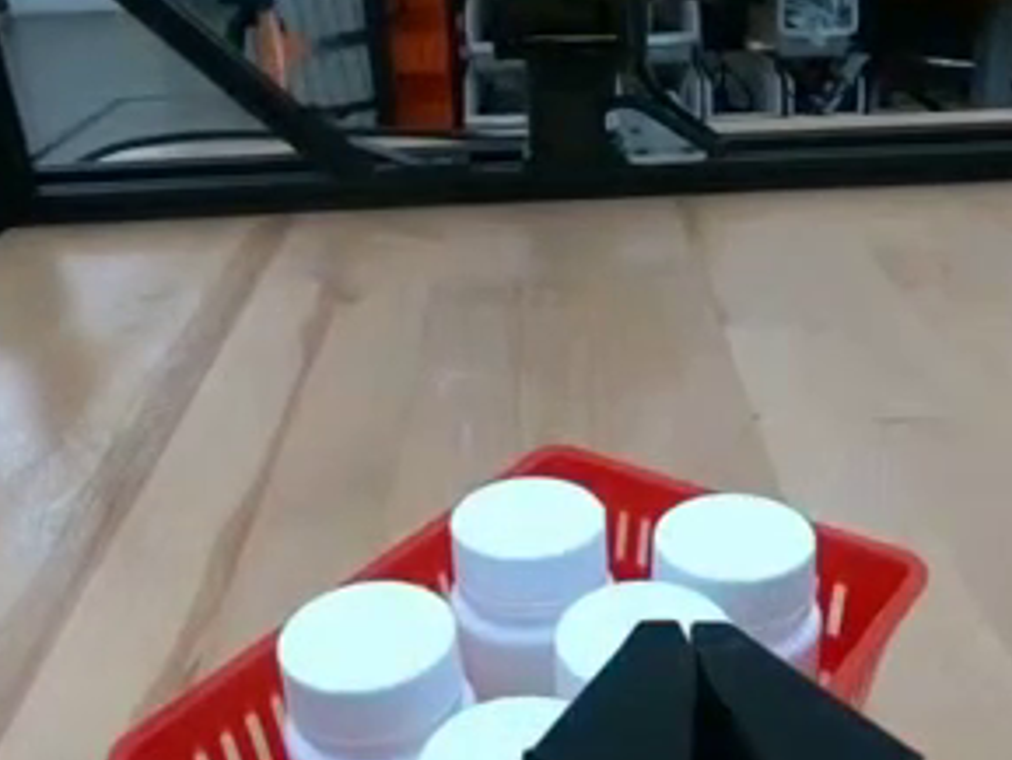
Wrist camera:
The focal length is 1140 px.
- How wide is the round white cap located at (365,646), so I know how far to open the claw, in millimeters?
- 34 millimeters
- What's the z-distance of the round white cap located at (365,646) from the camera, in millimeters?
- 223 millimeters
